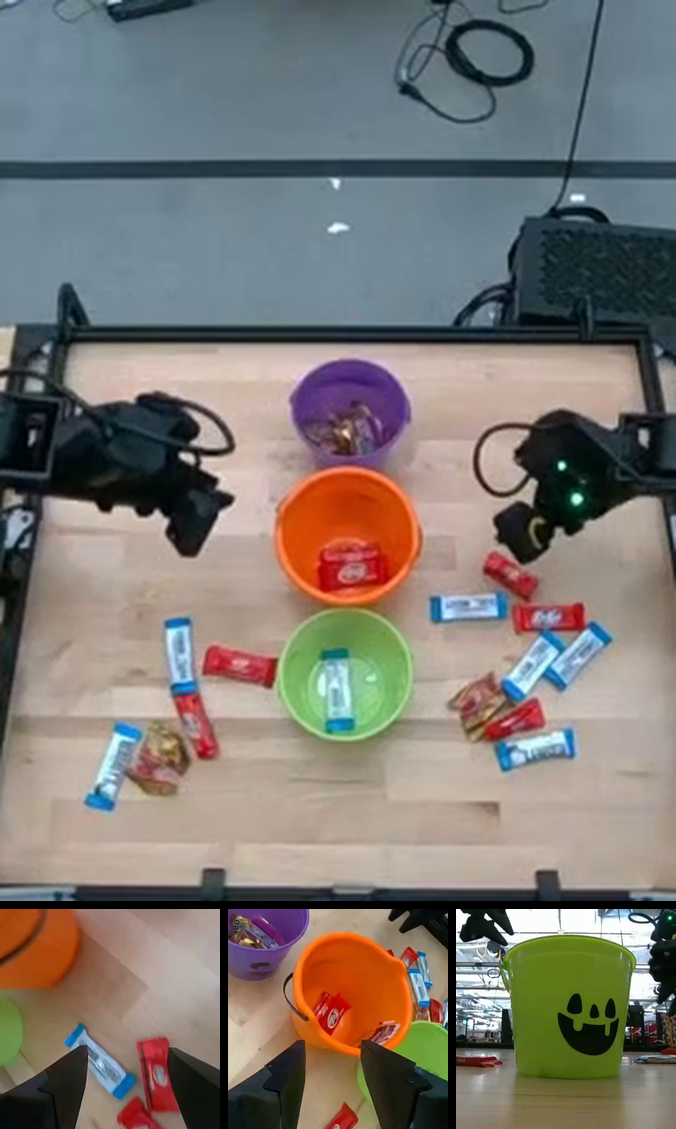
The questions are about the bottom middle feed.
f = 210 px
Query: Distance from the jaw tips to the orange bucket at x=354, y=995 along the approach axis? Answer in a sentence.
Result: The forward distance from the fingertips along the tool axis to the orange bucket at x=354, y=995 is 0.263 meters.
Query: If you want to line up with the orange bucket at x=354, y=995, is it a left or a right move? Answer in a sentence.
Result: The lateral correction needed for the orange bucket at x=354, y=995 is to the right.
